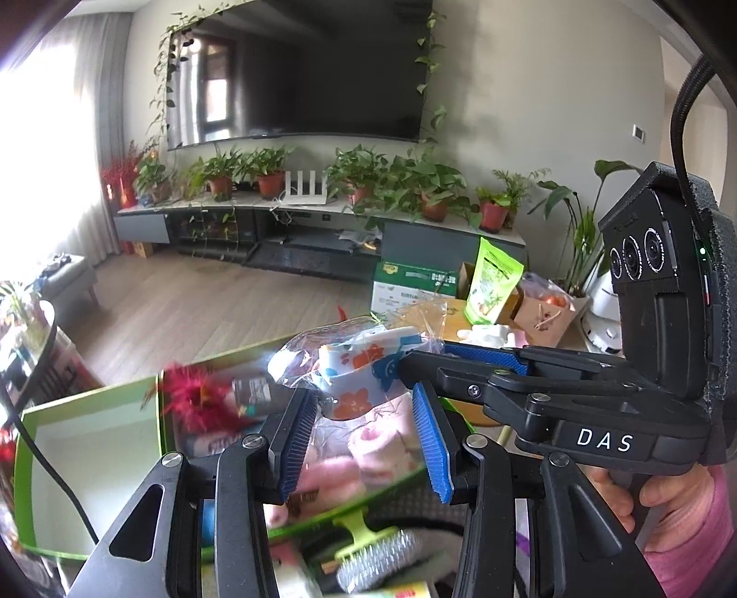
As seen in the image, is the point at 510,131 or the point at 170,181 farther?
the point at 170,181

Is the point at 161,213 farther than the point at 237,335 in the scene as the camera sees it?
Yes

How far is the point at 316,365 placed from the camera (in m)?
0.118

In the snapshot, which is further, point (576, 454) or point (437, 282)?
point (437, 282)

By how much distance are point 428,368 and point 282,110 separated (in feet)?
5.160

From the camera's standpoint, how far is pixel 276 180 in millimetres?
1289

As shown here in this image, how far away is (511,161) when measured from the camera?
1.157 meters

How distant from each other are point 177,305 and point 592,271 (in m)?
2.253

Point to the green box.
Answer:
[88,405]

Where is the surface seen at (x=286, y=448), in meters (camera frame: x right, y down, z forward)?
(-0.024, 0.041, 0.077)

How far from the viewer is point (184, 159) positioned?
1.412m

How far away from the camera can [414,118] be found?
3.593ft

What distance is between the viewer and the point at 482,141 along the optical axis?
3.739ft

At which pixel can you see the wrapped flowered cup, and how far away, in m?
(355, 382), 0.112 m

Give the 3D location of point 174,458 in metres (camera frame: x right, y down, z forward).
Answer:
(-0.057, 0.043, 0.062)

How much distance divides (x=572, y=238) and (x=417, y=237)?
31.64 inches

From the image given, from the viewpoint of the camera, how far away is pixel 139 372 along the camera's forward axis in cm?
91.3

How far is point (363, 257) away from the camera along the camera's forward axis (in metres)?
1.397

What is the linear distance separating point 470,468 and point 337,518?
168mm
